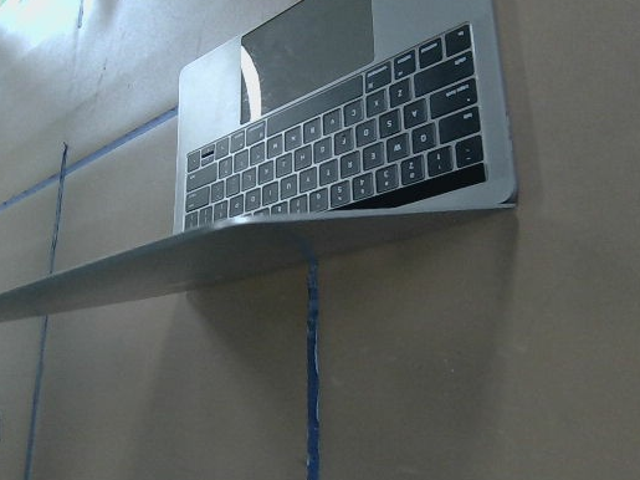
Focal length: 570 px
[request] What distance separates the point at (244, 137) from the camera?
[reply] 471 mm.
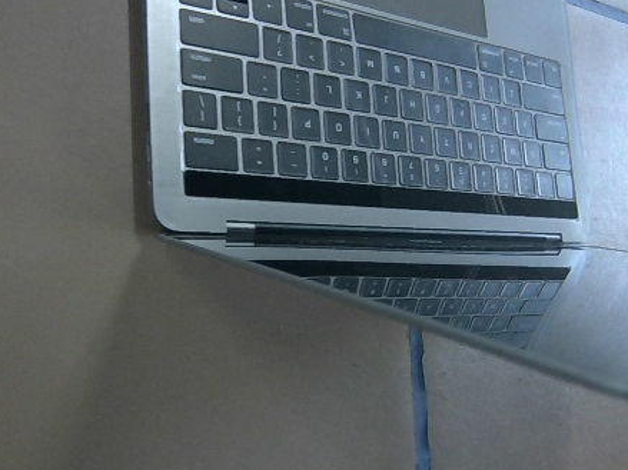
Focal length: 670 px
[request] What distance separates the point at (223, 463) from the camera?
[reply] 280 mm.
